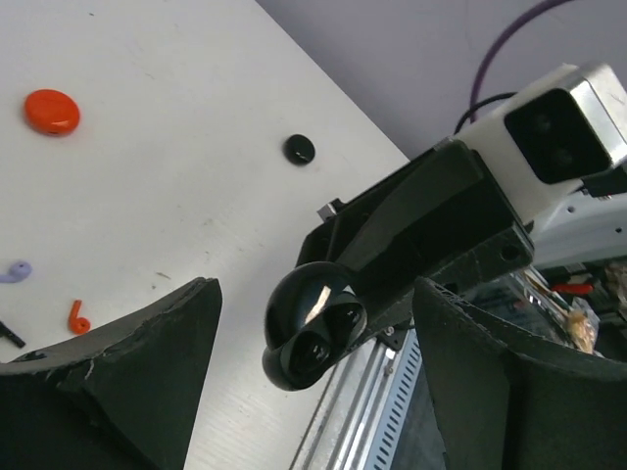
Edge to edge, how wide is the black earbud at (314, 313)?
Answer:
About 4.7 centimeters
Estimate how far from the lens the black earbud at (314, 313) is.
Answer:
About 13.7 centimeters
